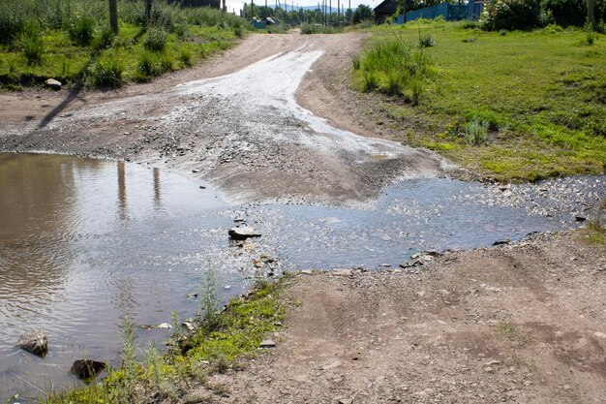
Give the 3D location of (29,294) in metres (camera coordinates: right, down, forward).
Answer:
(-2.84, 0.96, 6.58)

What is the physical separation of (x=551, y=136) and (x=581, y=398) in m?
9.12

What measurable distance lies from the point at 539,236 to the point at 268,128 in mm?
6656

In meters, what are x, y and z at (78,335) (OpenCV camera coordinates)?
(-2.03, 1.21, 5.73)

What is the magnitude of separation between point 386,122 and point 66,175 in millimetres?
6907

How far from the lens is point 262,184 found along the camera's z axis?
10156 mm

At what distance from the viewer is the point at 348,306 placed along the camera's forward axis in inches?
244

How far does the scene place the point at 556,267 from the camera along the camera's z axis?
704cm

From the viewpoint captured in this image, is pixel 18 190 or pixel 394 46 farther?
pixel 394 46

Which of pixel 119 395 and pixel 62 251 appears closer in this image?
pixel 119 395

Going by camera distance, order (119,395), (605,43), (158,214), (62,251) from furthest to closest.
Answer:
(605,43)
(158,214)
(62,251)
(119,395)

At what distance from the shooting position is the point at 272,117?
14.1 m

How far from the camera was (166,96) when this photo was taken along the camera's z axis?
16359 millimetres

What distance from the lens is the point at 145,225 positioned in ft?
28.5

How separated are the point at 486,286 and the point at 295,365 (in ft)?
8.23

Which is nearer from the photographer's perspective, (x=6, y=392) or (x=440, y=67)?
(x=6, y=392)

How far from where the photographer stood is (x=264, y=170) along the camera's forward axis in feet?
35.3

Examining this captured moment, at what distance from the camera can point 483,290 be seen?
650cm

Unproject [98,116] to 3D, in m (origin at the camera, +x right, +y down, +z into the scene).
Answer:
(-4.69, -1.95, 14.52)

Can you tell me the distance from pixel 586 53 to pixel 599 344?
16.7 metres

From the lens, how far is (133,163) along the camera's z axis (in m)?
11.8

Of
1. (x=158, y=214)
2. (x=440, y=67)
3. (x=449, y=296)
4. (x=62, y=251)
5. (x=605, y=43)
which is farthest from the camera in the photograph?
(x=605, y=43)

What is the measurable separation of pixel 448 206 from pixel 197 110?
7.44 m
